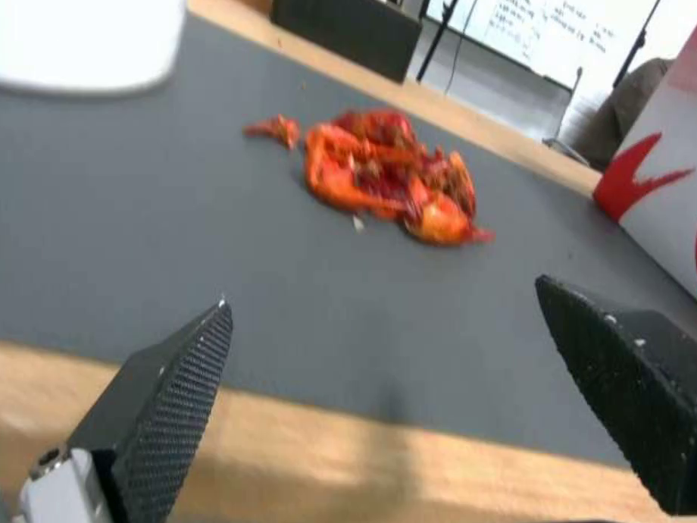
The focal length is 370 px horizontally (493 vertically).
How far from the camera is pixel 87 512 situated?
59mm

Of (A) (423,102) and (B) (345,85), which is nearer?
(B) (345,85)

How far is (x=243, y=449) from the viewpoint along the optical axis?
107mm

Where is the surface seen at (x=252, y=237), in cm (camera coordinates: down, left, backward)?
(-0.8, 4.6, -17.6)

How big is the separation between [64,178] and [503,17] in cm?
269.4

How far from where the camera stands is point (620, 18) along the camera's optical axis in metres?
2.371

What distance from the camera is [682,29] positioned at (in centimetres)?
246.6

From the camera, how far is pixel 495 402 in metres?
0.161

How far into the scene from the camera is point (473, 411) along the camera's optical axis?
15.2cm

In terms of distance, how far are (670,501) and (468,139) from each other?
1.589ft

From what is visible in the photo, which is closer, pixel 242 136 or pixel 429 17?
pixel 242 136

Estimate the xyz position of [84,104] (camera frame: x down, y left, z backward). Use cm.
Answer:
(-6.4, 14.4, -20.0)

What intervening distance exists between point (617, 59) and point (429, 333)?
10.150ft

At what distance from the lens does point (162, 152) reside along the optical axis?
19.7 cm

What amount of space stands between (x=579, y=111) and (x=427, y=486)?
2.065m

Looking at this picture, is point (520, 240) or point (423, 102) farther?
point (423, 102)

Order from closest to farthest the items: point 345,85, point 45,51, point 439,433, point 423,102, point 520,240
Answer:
1. point 439,433
2. point 45,51
3. point 520,240
4. point 345,85
5. point 423,102

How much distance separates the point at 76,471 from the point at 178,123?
19.7 cm

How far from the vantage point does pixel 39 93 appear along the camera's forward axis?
0.627 ft

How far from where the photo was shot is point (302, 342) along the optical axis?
14.3cm

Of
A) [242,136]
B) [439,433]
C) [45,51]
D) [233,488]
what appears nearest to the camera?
[233,488]

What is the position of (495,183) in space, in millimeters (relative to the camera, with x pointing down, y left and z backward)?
(-64, -163, -408)

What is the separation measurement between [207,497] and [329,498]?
0.036 meters
